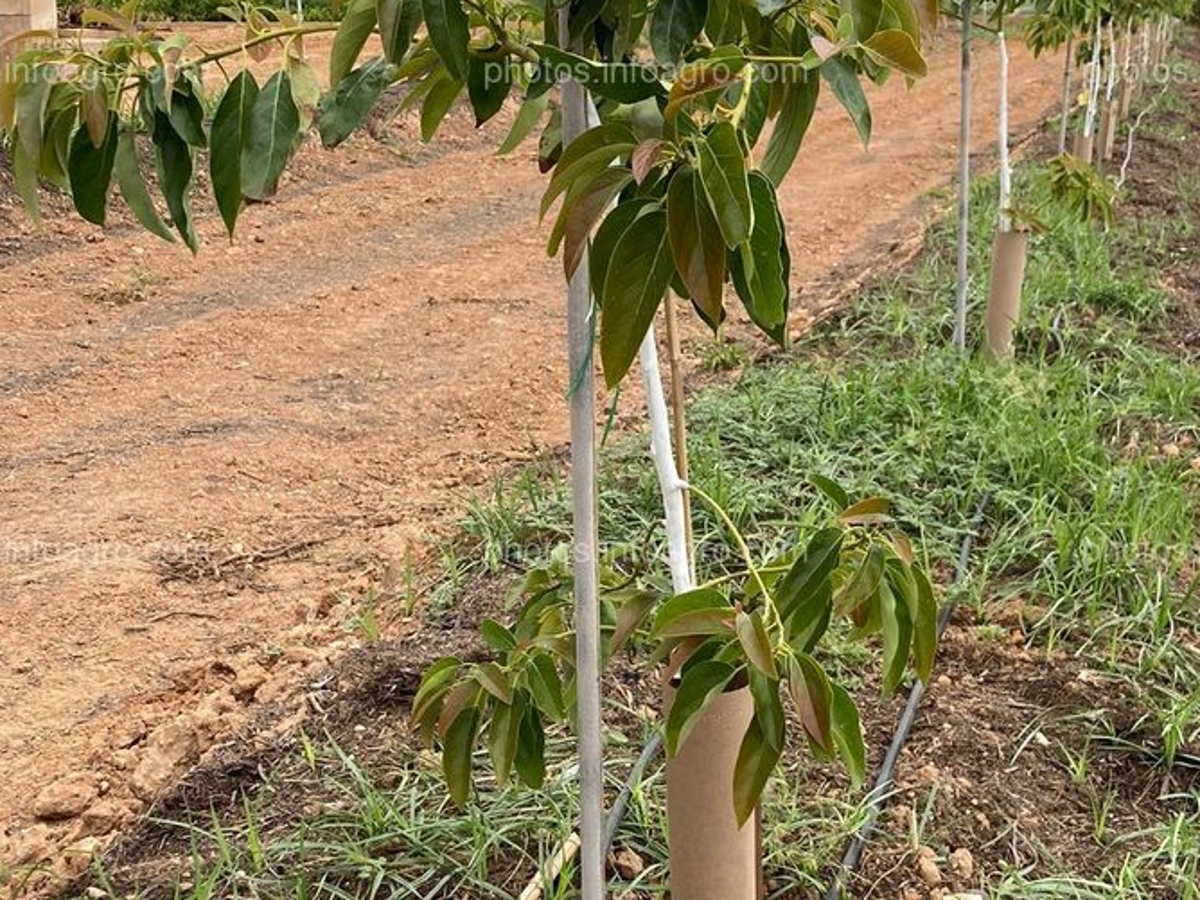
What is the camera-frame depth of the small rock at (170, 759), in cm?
352.9
